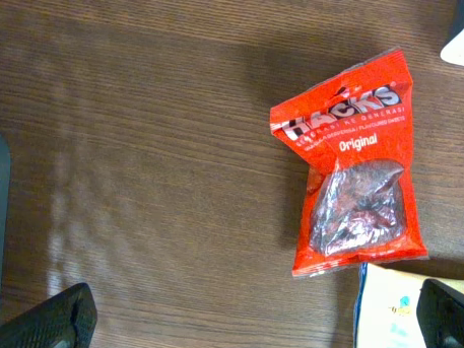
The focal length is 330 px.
Query: If the hand keeps moving straight where it points, how far until the fingertips are level with the red bag near (342, 125) in metres? Just the number.
Result: 0.149
Query: To get the tool pointing straight at the red bag near (342, 125), which way do I go and by how much in metres?
Result: right by 0.058 / up by 0.009
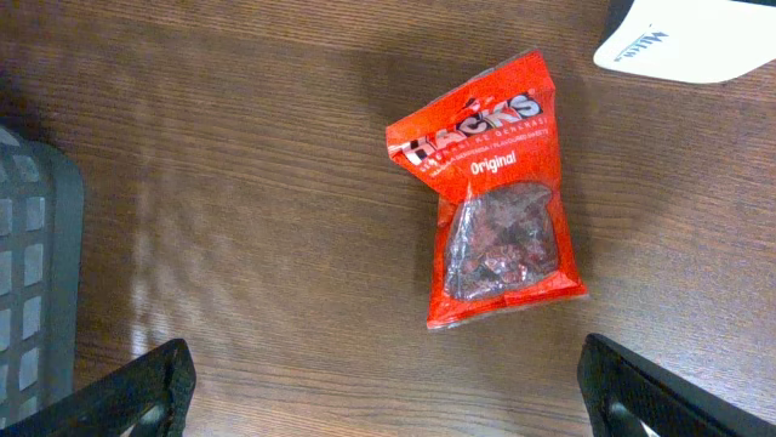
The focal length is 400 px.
Query: If the hand keeps moving straight where it points, how far until the fingertips are level with the red bag near (475, 143) in metres? Just the number.
Result: 0.147
Query: To get the tool pointing straight at the red bag near (475, 143), which way do I go and by how much in metres?
Result: right by 0.049 / up by 0.013
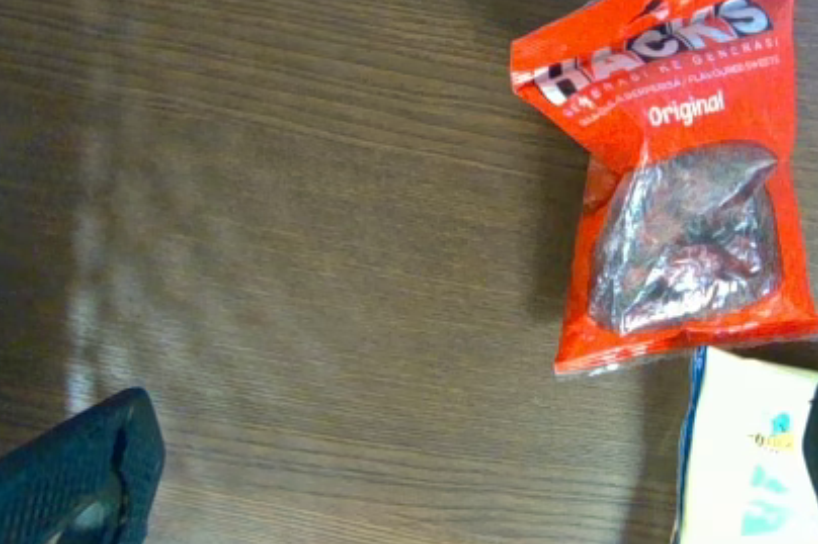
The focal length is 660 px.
Query: If the hand keeps moving straight where it points, how far until the fingertips are level with the packet near (659, 73) in metres? Just the number.
Result: 0.149
Query: To get the tool pointing straight at the packet near (659, 73), which way do I go and by how much in metres?
Result: right by 0.059 / up by 0.009
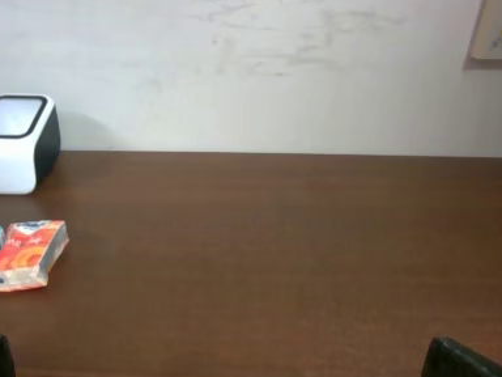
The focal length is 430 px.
Query: If the hand keeps moving straight where it points, how far until the fingertips are level with the orange Kleenex pack near (15, 270) in metres? Just the number.
Result: 0.221
